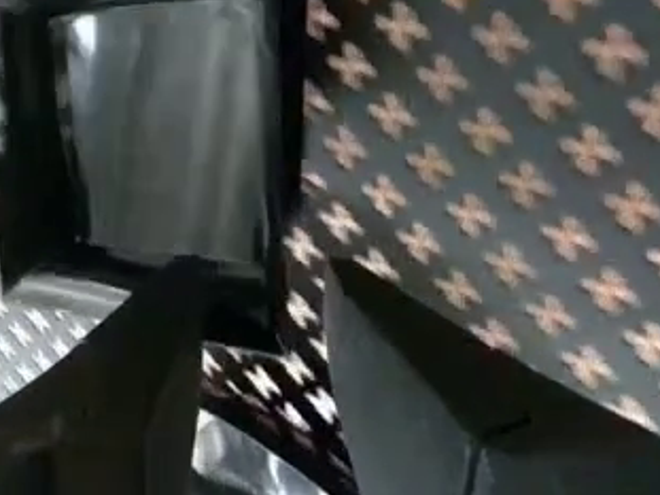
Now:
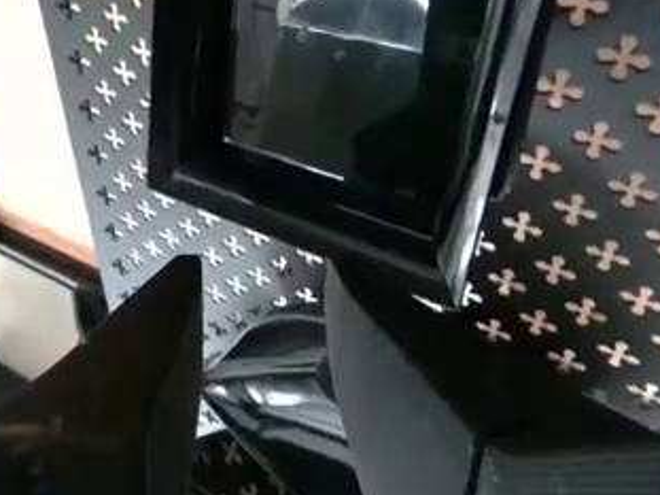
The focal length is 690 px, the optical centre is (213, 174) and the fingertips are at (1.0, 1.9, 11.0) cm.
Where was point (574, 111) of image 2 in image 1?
[360, 169]
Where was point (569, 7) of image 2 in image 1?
[340, 69]
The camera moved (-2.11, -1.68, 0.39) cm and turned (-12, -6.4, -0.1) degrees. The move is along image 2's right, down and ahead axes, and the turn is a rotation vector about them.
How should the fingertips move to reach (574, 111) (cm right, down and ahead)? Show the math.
Same point in image 1: (360, 169)
Lens distortion: small
Corrected for the turn = (360, 169) rotated by (12, 6.4, 0.1) degrees = (448, 20)
Disparity in x = 448 - 574 = -126 px
Pixels from centre = 448 - 213 = 235 px
Depth = (focal length * move right - pixels from centre * move ahead) / disparity = (690 * (-2.11) - 235 * 0.39) / (-126) = (-1455.9 - 91.65) / (-126) = -1547.55 / (-126) = 12.3 cm
Right of the camera = (x - centre x) * depth / focal length = (574 - 213) * 12.3 / 690 = 6.4 cm
Down from the camera = (y - centre y) * depth / focal length = (111 - 174) * 12.3 / 690 = -1.1 cm
Offset = (right, down, depth) - fingertips = (6.4, -1.1, 12.3) - (1.0, 1.9, 11.0) = (5.4, -3.0, 1.3) cm
Between the fingers? no
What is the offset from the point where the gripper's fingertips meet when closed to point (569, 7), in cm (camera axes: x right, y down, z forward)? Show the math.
Same point in image 1: (340, 69)
Lens distortion: small
Corrected for the turn = (340, 69) rotated by (12, 6.4, 0.1) degrees = (432, -91)
Disparity in x = 432 - 569 = -137 px
Pixels from centre = 432 - 213 = 219 px
Depth = (focal length * move right - pixels from centre * move ahead) / disparity = (690 * (-2.11) - 219 * 0.39) / (-137) = (-1455.9 - 85.41) / (-137) = -1541.31 / (-137) = 11.3 cm
Right of the camera = (x - centre x) * depth / focal length = (569 - 213) * 11.3 / 690 = 5.8 cm
Down from the camera = (y - centre y) * depth / focal length = (7 - 174) * 11.3 / 690 = -2.7 cm
Offset = (right, down, depth) - fingertips = (5.8, -2.7, 11.3) - (1.0, 1.9, 11.0) = (4.8, -4.6, 0.3) cm
Between the fingers? no
